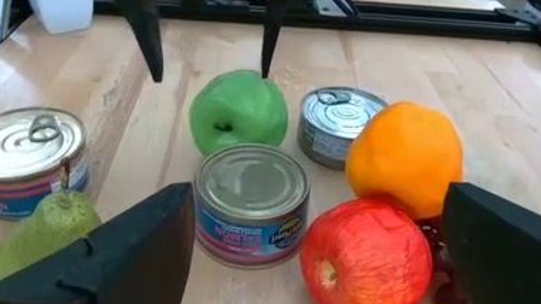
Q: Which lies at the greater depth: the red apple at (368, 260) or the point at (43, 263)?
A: red apple at (368, 260)
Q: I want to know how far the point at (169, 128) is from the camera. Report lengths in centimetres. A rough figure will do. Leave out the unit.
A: 43
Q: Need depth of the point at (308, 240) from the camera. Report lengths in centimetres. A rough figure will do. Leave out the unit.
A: 28
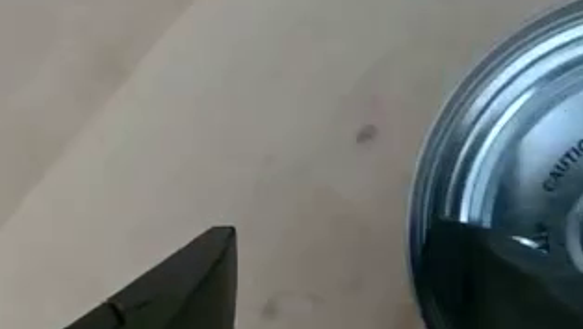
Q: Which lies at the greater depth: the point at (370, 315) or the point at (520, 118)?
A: point at (370, 315)
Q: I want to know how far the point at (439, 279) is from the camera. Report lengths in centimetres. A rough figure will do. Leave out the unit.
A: 11
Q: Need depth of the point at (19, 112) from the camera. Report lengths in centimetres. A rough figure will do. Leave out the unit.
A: 15
